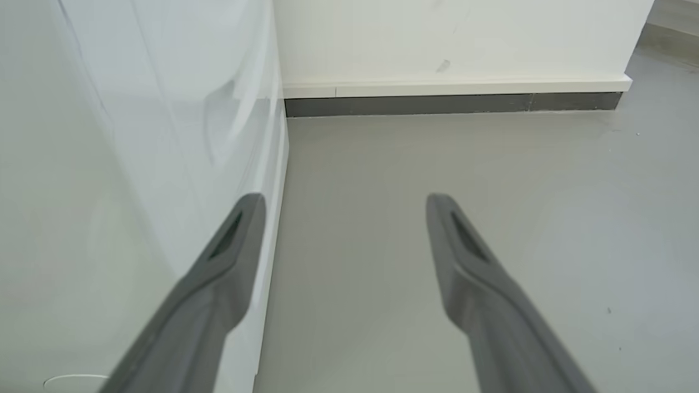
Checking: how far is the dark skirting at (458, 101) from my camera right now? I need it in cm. approximately 84.8cm
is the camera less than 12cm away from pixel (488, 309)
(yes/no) yes
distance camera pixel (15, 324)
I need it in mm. approximately 276mm
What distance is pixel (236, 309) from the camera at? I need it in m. approximately 0.087m
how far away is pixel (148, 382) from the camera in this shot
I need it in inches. approximately 2.5in
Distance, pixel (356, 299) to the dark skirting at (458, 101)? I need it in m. approximately 0.495m
